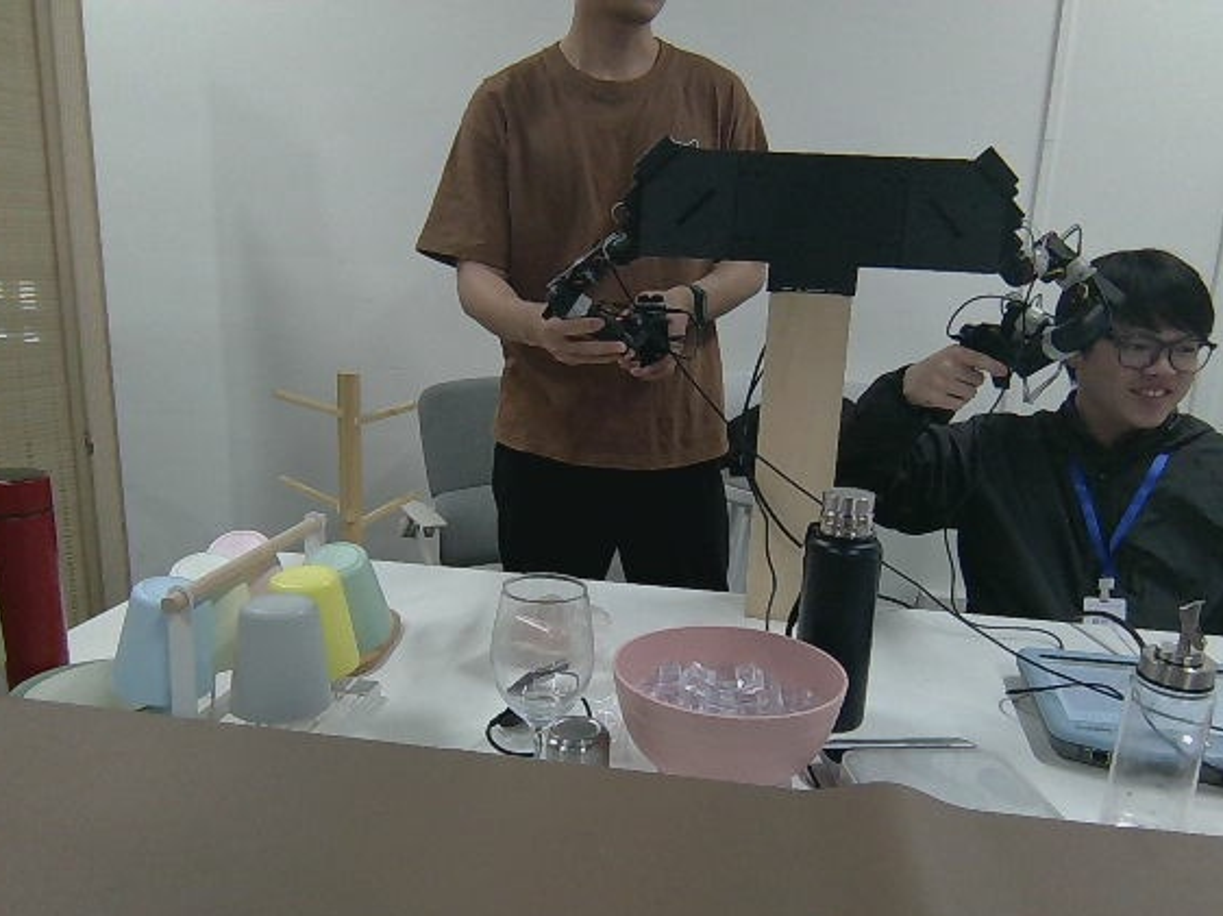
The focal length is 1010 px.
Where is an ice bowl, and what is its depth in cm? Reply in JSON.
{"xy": [771, 745], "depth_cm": 76.9}
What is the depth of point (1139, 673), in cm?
74.9
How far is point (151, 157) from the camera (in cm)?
253.2
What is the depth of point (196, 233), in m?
2.57
